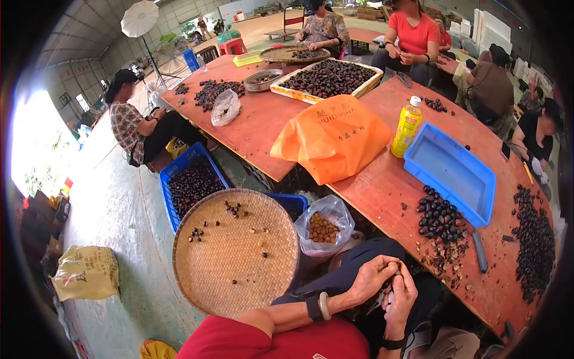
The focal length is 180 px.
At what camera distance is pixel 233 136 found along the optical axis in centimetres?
75.0

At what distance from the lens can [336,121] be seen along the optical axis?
1.749 feet

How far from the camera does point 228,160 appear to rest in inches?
47.13

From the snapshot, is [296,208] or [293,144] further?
[296,208]

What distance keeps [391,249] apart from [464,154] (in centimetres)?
47.1

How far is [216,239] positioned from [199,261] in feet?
0.445

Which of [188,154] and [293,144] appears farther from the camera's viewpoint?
[188,154]

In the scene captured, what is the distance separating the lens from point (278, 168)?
0.622m

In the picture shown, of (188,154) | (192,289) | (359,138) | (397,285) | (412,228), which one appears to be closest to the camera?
(397,285)

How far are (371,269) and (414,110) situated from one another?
0.416 metres

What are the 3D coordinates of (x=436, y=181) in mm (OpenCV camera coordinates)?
(417, 13, 411)

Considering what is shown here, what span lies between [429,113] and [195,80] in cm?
165.9

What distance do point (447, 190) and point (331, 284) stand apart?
40.9 cm

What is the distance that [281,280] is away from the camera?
600 mm

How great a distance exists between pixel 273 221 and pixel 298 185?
257 mm

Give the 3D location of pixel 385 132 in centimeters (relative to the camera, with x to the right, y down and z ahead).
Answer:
(31.0, -14.6, 54.4)

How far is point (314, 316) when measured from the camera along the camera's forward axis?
0.914 ft

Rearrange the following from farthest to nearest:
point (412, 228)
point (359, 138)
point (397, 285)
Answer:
1. point (359, 138)
2. point (412, 228)
3. point (397, 285)

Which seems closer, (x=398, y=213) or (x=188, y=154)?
(x=398, y=213)

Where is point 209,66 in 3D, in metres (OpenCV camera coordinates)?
(-0.834, -1.115, 1.476)

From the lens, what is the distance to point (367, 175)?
1.672 ft

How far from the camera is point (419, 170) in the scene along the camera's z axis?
1.445 ft

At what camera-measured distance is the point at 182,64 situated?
7.407ft
